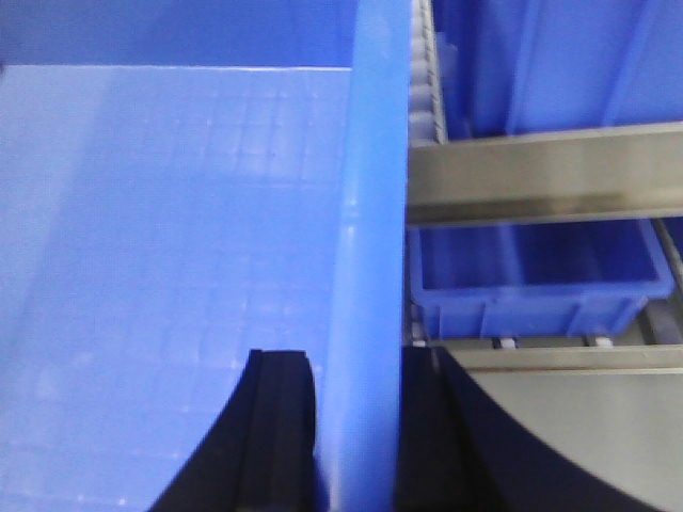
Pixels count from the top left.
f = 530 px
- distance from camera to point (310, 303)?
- About 27.0 centimetres
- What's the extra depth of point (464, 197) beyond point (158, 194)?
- About 12.0 centimetres
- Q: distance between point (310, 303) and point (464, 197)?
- About 20.4 centimetres
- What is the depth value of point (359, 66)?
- About 14.8 centimetres
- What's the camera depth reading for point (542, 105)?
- About 36.5 centimetres
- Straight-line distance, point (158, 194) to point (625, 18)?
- About 28.7 centimetres
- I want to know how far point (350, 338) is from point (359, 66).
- About 8.0 centimetres
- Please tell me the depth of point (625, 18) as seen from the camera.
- About 30.7 centimetres
